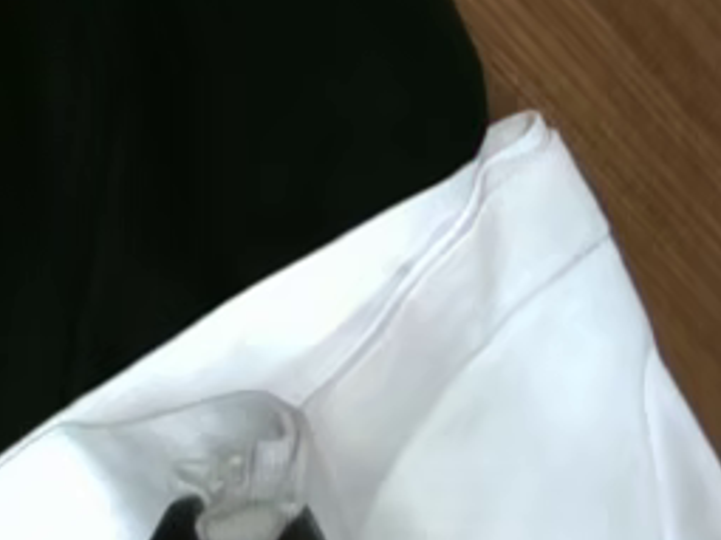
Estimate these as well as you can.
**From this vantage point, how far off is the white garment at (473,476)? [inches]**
7.0 inches, roughly.

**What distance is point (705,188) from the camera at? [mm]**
The depth is 222 millimeters.

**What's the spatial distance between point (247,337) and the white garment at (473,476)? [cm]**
5.3 centimeters or so.

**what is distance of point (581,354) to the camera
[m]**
Close to 0.189 meters.

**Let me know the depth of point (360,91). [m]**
0.169 meters.

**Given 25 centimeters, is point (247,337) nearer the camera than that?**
yep

